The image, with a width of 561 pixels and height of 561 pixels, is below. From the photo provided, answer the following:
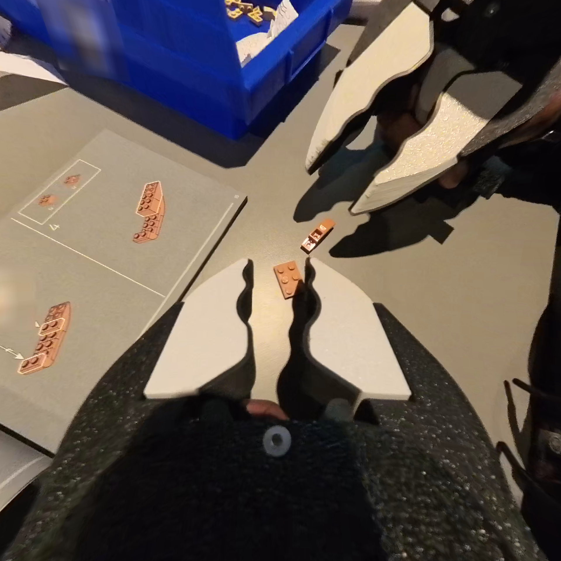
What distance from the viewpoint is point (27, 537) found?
0.131 ft

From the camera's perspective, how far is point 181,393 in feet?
0.202

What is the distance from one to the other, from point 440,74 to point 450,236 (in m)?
0.112

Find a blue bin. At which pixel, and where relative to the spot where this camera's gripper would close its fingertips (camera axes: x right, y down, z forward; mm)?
[194,51], offset (-53, -131, 3)

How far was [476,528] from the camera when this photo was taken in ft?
0.127

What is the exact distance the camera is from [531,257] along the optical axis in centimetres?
19.8

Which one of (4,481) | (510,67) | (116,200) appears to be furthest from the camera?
(116,200)

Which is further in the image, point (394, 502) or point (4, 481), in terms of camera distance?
point (4, 481)

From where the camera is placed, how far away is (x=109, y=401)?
6.0 cm

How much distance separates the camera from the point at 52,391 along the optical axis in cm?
12.3

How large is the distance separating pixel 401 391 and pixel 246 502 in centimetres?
4.5

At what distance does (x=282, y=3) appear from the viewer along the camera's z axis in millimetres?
207

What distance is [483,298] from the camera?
0.179 metres

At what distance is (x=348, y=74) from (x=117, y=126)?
18.3cm

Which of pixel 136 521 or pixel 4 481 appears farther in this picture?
pixel 4 481

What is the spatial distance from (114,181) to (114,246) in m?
0.053

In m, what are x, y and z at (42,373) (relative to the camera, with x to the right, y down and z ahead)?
(-0.127, 0.049, 0.125)

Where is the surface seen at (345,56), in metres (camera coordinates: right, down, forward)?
(0.073, -0.253, 0.266)

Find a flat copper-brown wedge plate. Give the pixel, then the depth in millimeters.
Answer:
[287, 278], 162 millimeters

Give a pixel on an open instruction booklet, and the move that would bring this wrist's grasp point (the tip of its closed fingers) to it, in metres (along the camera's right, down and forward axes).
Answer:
[100,243], offset (-0.117, -0.014, 0.011)
